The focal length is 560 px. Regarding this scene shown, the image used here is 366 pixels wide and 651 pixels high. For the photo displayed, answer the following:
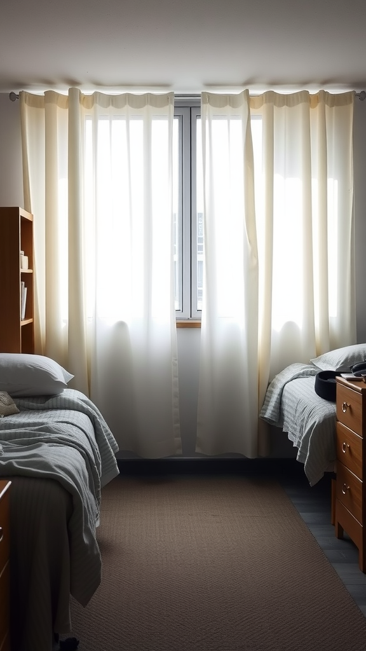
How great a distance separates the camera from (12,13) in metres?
2.58

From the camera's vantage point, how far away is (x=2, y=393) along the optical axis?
2.48 m

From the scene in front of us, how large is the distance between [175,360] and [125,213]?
38.9 inches

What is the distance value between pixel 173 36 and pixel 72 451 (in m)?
2.14

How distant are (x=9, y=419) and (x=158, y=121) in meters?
2.20

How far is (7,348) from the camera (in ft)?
10.4

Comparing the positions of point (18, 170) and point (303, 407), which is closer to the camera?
point (303, 407)

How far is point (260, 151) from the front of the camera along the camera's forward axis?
3.60 metres

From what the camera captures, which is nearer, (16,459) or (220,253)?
(16,459)

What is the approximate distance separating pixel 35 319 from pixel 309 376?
1.72 metres

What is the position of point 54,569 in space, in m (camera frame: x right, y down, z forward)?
(-0.35, 0.66, 1.52)

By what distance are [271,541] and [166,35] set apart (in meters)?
2.54

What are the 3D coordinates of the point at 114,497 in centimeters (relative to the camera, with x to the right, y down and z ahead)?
(-39, 98, 320)

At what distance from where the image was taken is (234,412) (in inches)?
141

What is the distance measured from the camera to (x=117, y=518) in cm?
289

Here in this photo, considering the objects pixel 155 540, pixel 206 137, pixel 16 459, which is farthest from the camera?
pixel 206 137

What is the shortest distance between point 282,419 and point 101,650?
5.81 feet

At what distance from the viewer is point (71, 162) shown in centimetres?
345

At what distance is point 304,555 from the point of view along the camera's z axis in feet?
8.08

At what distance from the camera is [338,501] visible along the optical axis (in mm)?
2582

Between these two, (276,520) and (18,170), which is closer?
(276,520)

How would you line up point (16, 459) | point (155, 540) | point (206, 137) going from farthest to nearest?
point (206, 137) → point (155, 540) → point (16, 459)

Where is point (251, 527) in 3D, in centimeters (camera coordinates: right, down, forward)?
(34, 100, 278)
